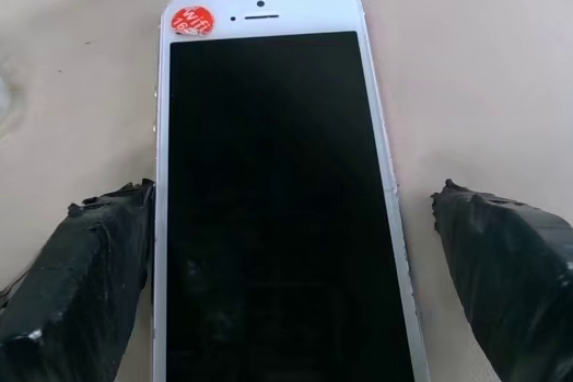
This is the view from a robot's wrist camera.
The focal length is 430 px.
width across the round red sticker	1.2 cm
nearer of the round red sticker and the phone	the phone
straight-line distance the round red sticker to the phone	6.5 cm
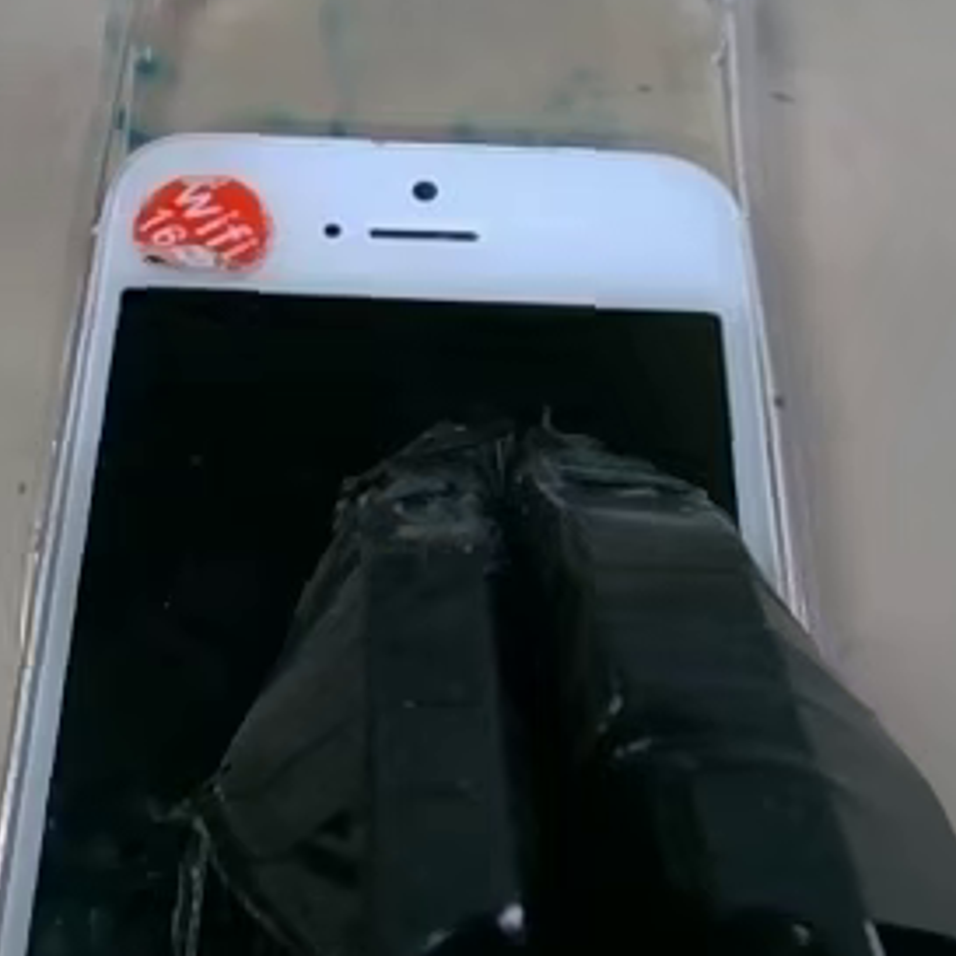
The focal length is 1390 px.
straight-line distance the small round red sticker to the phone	2.6 cm
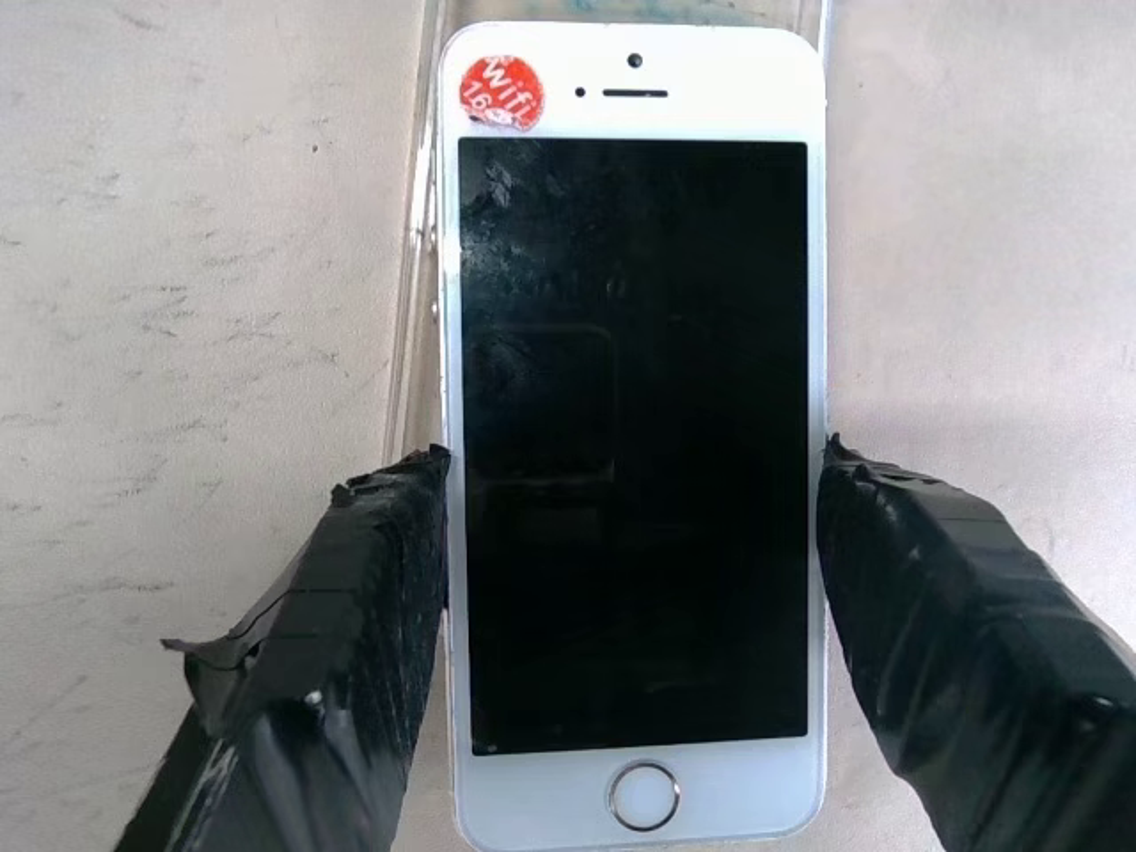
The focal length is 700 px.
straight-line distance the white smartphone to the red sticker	5.0 cm
